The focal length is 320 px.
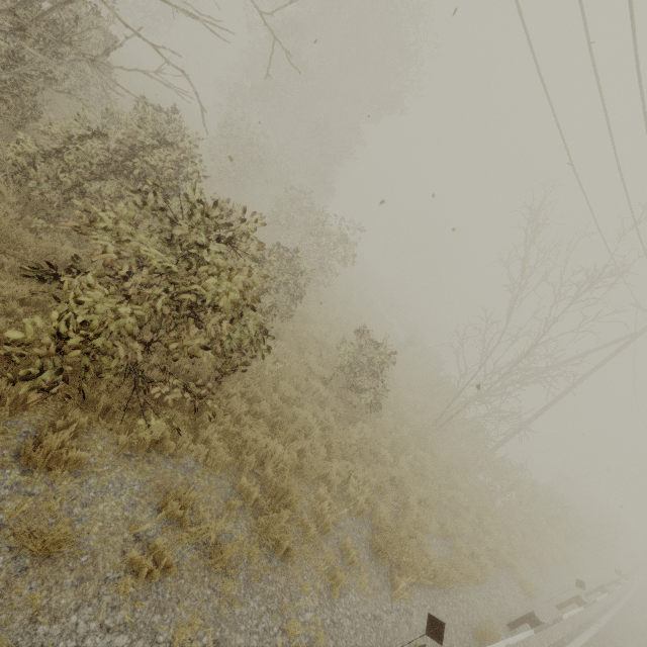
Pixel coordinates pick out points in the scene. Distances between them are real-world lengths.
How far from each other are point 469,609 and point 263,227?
698 inches

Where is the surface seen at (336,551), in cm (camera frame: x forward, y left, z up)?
(576, -22, -406)

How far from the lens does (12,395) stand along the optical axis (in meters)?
3.74

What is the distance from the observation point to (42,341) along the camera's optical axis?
351 cm

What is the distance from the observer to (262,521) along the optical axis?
4.71 m

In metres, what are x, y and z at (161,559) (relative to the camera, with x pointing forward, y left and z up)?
(3.70, 1.86, -2.70)

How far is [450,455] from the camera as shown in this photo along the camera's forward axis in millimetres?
13906

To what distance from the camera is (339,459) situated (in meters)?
7.67

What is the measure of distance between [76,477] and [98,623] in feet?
4.78

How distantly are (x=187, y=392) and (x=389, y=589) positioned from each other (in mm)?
5230

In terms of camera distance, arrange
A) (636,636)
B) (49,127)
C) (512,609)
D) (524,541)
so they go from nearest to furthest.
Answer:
1. (49,127)
2. (512,609)
3. (524,541)
4. (636,636)

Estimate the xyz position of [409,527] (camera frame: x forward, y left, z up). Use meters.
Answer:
(7.42, -1.98, -4.67)

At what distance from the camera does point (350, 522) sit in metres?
6.59

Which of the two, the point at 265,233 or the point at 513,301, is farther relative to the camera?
the point at 265,233

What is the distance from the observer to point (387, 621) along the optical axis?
5.47 metres

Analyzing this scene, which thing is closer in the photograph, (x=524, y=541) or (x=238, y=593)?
(x=238, y=593)

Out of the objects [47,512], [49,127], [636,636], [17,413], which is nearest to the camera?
[47,512]

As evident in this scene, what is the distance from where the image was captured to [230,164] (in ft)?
65.8

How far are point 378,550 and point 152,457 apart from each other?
470 cm

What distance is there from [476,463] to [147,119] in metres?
17.2

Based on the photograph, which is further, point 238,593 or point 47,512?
point 238,593
